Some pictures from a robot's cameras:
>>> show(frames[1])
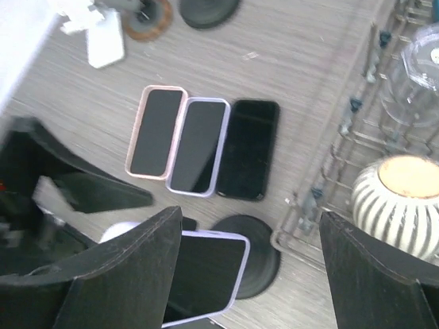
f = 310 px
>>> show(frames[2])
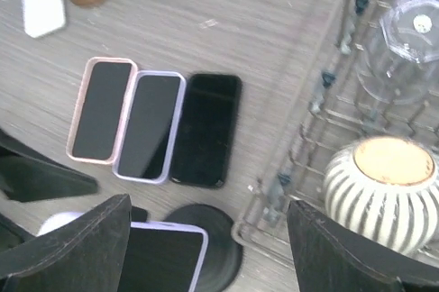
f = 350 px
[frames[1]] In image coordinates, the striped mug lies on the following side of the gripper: right.
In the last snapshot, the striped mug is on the right.
